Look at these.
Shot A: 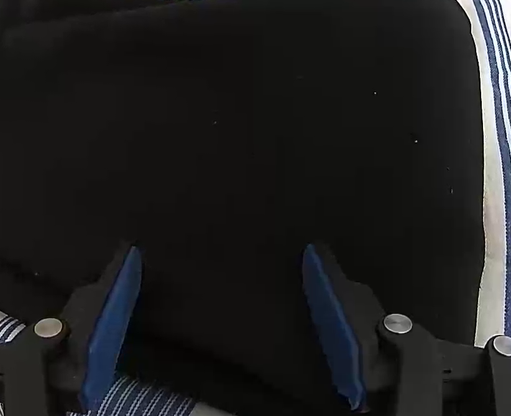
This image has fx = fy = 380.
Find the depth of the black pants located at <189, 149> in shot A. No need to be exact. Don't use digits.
five inches
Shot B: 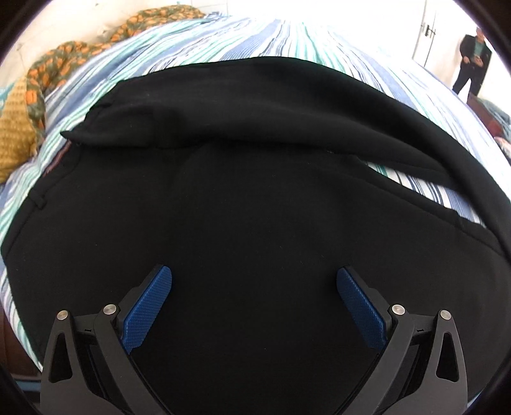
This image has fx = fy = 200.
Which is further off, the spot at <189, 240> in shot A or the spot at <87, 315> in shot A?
the spot at <189, 240> in shot A
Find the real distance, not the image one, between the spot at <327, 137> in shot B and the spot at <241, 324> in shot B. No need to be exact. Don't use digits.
six inches
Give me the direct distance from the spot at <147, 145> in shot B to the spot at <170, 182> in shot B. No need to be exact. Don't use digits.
two inches
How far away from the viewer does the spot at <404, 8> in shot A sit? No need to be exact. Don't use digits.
five inches
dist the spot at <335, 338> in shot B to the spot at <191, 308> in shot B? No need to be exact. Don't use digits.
three inches
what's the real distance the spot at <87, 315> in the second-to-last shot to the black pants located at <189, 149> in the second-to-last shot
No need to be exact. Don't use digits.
three inches
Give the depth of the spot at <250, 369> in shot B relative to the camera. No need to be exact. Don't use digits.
three inches
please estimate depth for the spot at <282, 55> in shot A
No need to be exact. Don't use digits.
five inches
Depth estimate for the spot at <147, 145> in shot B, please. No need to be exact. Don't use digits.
six inches
